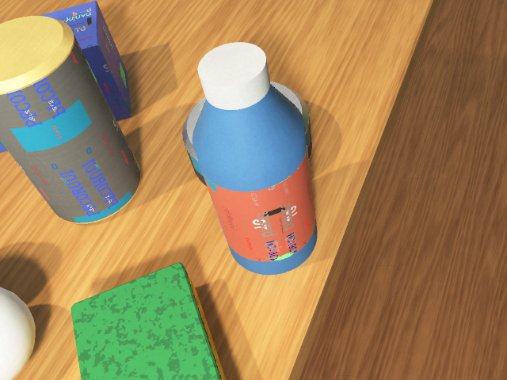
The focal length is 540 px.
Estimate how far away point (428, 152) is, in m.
1.163
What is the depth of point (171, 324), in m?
0.271
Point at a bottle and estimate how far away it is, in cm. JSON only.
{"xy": [254, 161], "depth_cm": 24.3}
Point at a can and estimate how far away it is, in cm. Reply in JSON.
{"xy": [62, 123], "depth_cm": 29.6}
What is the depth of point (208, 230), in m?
0.343
